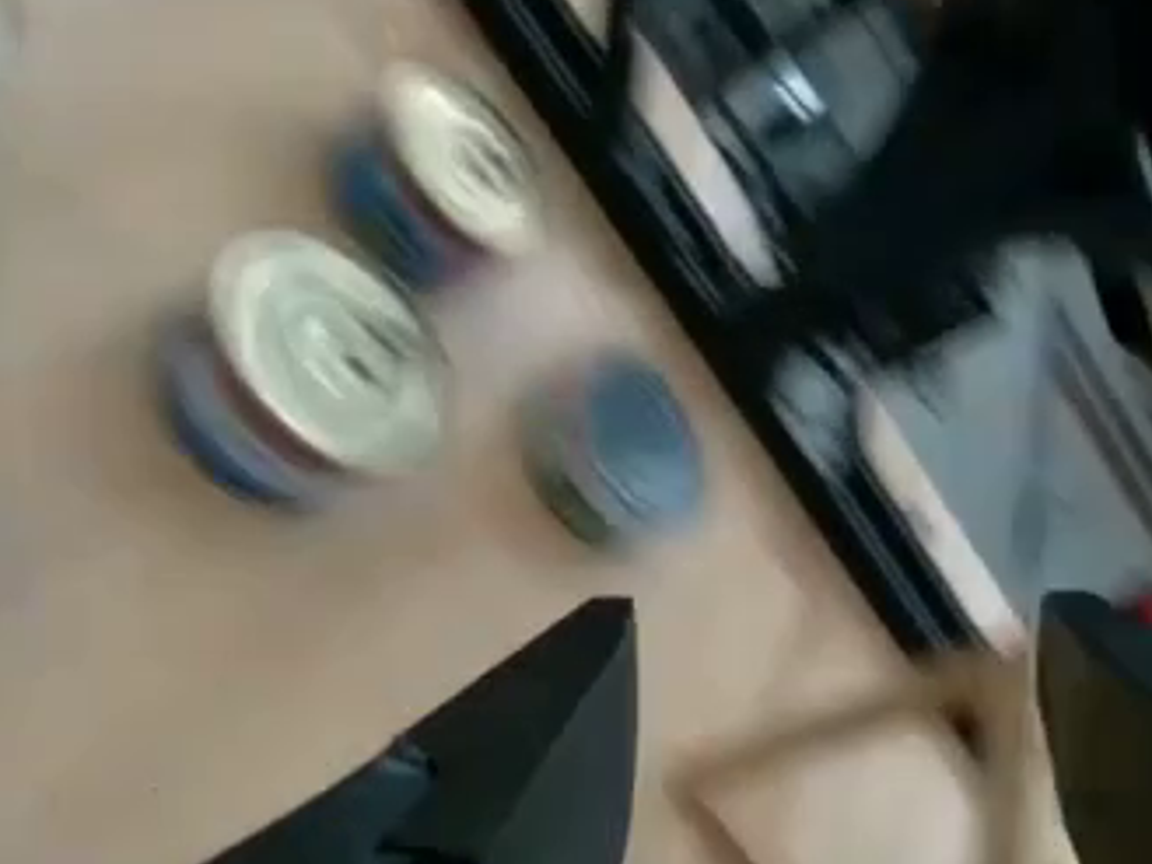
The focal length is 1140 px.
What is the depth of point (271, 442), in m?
0.340
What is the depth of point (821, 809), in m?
0.557
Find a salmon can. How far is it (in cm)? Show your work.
Pixel: (614, 452)
Opposite edges: (571, 371), (652, 534)
Apparent span = √((652 - 571)² + (534 - 371)²) = 182 px
Real span ≈ 7.8 cm
Depth = focal length × real span / apparent span = 1140 × 7.8 / 182 = 48.9 cm
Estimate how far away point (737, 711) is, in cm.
53.6
